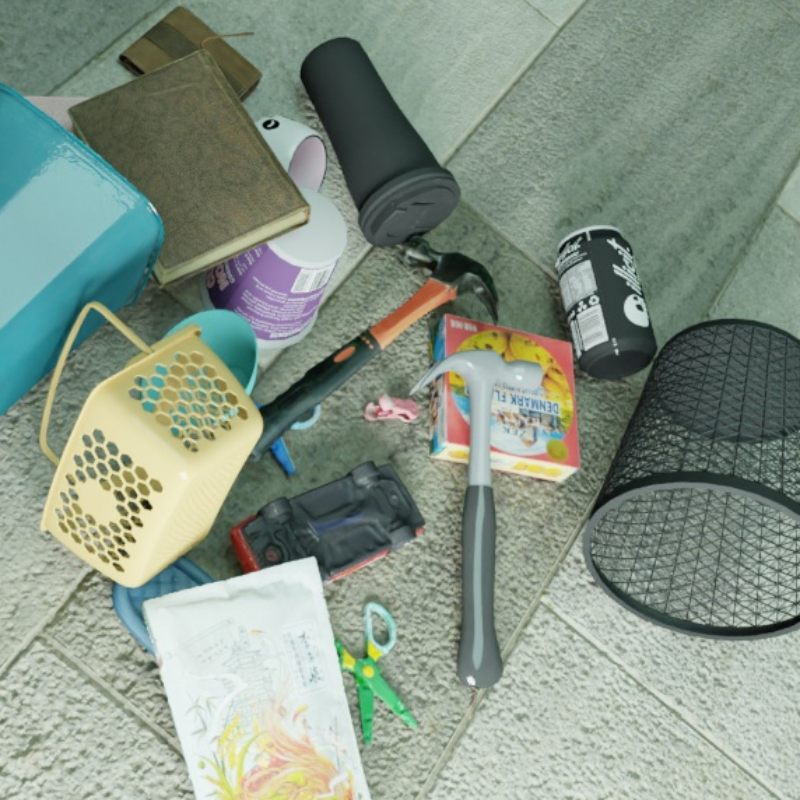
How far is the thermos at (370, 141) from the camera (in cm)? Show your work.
Opposite edges: (326, 41), (423, 233)
Physical size across the view ~ 22.0 cm
Size in pixels = sqrt((423 - 326)**2 + (233 - 41)**2) = 215 px
Focal length ~ 1280 px
Depth = focal length * physical size / size in pixels = 1280 * 22.0 / 215 = 131.0 cm
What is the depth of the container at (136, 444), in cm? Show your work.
Opposite edges: (114, 314), (114, 583)
Physical size across the view ~ 21.0 cm
Size in pixels = 583 - 314 = 269 px
Depth = focal length * physical size / size in pixels = 1280 * 21.0 / 269 = 99.9 cm
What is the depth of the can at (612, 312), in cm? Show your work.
Opposite edges: (585, 226), (623, 377)
Physical size across the view ~ 16.2 cm
Size in pixels = sqrt((623 - 585)**2 + (377 - 226)**2) = 156 px
Depth = focal length * physical size / size in pixels = 1280 * 16.2 / 156 = 132.9 cm
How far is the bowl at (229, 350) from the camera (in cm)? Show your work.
Opposite edges: (167, 330), (253, 388)
Physical size across the view ~ 9.2 cm
Size in pixels = sqrt((253 - 167)**2 + (388 - 330)**2) = 104 px
Depth = focal length * physical size / size in pixels = 1280 * 9.2 / 104 = 113.2 cm
